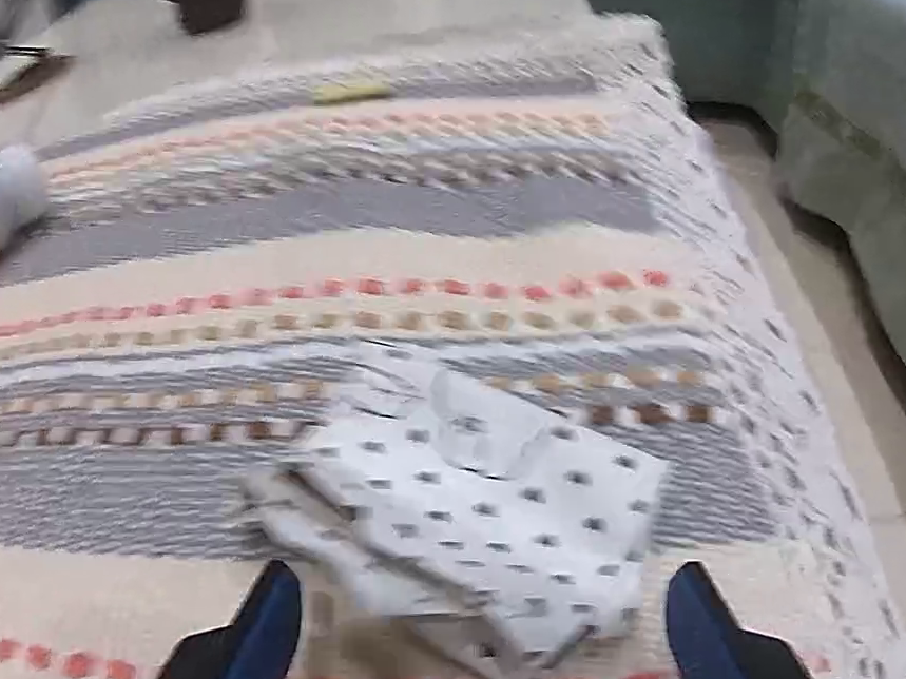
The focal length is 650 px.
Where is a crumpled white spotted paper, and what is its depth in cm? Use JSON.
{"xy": [482, 512], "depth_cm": 13.9}
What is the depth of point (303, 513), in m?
0.129
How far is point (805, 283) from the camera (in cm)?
82.4
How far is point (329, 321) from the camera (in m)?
0.195
